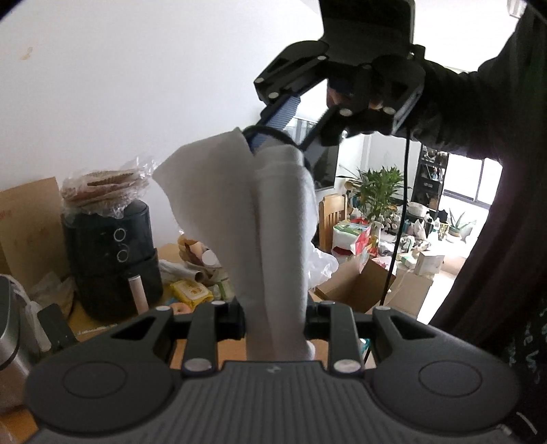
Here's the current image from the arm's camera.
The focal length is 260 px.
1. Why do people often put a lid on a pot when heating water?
A lid traps heat and steam, so the water boils faster.
2. Could you figure out which of the surface at <487, 205> and the white bag at <274, 219> is farther away? Use a full sentence.
Given the surface at <487, 205> and the white bag at <274, 219>, the farther one from the lens is the surface at <487, 205>.
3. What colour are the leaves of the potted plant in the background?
Green
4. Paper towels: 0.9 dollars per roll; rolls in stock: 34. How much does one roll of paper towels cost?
0.9 dollars
5. distance camera the surface at <160, 251>
Use a full sentence.
The distance from the camera to the surface at <160, 251> is 947 mm.
6. Camera-wise, the surface at <372, 76> or the surface at <311, 105>, which is closer? Use a full sentence.
Depth-wise, of the surface at <372, 76> and the surface at <311, 105>, the nearer is the surface at <372, 76>.
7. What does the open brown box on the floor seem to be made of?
Cardboard
8. depth of the surface at <222, 237>
Use a full sentence.
The distance between the lens and the surface at <222, 237> is 111 mm.
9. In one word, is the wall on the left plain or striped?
Plain
